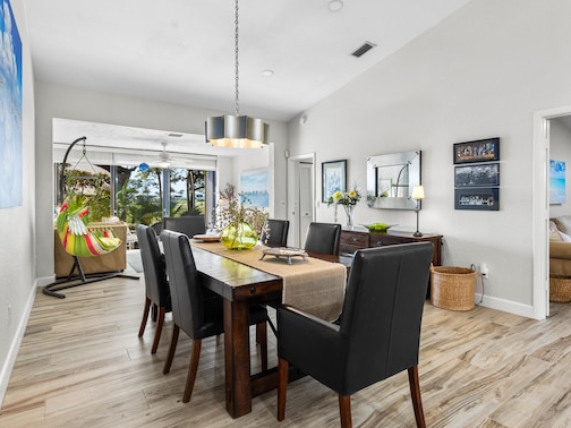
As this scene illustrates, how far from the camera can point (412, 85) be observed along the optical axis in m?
4.38

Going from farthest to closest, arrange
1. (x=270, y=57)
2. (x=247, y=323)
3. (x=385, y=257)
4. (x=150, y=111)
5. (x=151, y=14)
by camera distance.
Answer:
(x=150, y=111) → (x=270, y=57) → (x=151, y=14) → (x=247, y=323) → (x=385, y=257)

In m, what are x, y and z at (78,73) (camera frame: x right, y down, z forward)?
(-2.54, -1.75, 4.54)

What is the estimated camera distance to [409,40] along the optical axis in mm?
4322

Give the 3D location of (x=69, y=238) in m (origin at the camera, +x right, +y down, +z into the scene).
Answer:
(-2.66, 0.30, 4.63)

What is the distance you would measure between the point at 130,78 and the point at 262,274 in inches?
152

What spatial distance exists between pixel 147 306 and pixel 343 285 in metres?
1.75

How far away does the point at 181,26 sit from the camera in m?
3.73

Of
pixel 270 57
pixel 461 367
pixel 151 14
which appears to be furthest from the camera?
pixel 270 57

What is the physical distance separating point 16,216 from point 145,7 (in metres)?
2.17

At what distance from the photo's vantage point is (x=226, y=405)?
2.07m

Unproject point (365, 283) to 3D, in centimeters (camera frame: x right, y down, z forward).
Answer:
(33, 29, 146)

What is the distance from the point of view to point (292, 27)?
388 centimetres

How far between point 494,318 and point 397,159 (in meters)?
2.22

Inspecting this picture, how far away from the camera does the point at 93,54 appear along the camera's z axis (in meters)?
4.14

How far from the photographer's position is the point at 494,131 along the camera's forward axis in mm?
3566

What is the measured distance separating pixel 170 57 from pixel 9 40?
2304 millimetres

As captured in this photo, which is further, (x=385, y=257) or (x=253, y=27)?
(x=253, y=27)

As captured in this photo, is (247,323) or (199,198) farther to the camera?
(199,198)

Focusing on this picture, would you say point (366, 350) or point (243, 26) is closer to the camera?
point (366, 350)

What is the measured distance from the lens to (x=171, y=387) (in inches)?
91.0

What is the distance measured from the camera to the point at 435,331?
310cm

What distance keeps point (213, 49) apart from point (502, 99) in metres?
3.24
